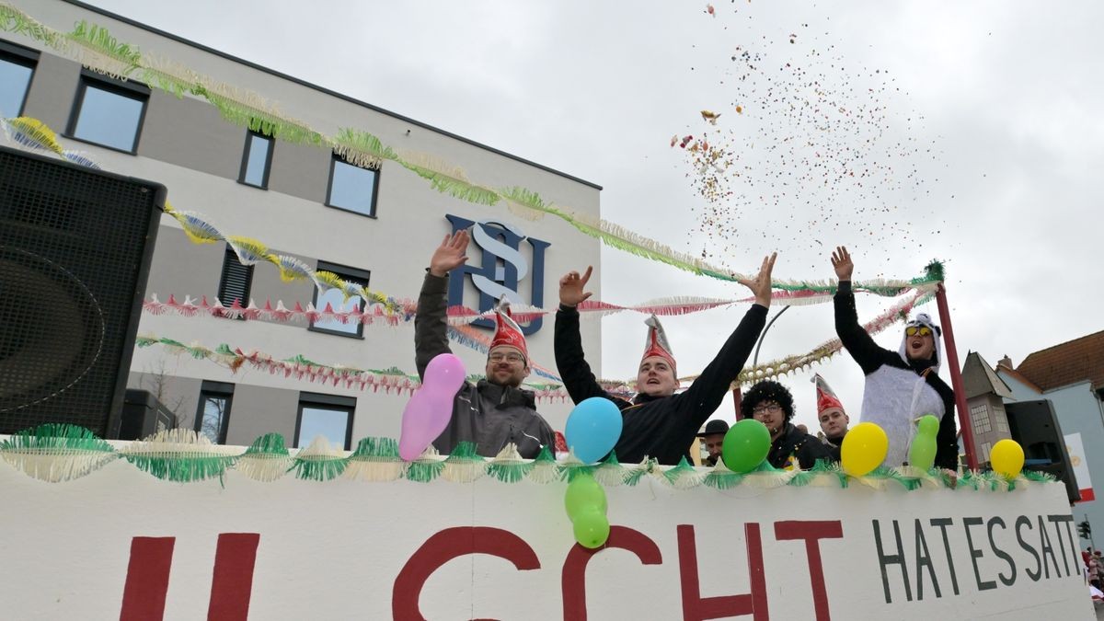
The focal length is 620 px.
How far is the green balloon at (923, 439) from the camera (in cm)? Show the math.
Edge pixels: (932, 415), (919, 469)
Actual span ~ 22.3 cm
Span in the image = sqrt((932 - 919)**2 + (469 - 415)**2) = 56 px
Depth = focal length * actual span / span in the image = 620 * 22.3 / 56 = 246.9 cm
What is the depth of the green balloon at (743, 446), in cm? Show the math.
Edge pixels: (746, 419), (746, 473)
Actual span ~ 16.9 cm
Span in the image = 473 - 419 = 54 px
Depth = focal length * actual span / span in the image = 620 * 16.9 / 54 = 194.0 cm
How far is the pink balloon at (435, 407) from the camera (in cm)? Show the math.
Edge pixels: (457, 357), (403, 460)
Actual span ~ 27.4 cm
Span in the image = sqrt((457 - 403)**2 + (460 - 357)**2) = 116 px
Depth = focal length * actual span / span in the image = 620 * 27.4 / 116 = 146.4 cm
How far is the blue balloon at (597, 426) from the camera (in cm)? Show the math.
Edge pixels: (592, 397), (592, 464)
Actual span ~ 17.6 cm
Span in the image = 464 - 397 = 67 px
Depth = focal length * actual span / span in the image = 620 * 17.6 / 67 = 162.9 cm
